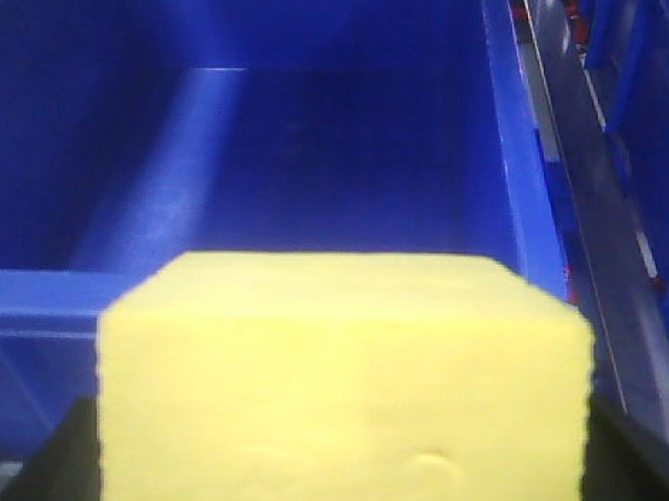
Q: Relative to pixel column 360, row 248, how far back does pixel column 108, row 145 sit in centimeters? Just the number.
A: 9.8
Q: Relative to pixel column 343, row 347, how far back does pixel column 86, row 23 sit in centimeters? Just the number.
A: 49.8
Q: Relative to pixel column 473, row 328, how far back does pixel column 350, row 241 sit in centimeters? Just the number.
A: 44.2
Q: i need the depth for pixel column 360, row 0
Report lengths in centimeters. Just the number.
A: 63.5
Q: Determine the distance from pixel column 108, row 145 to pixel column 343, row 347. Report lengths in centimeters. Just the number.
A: 57.9
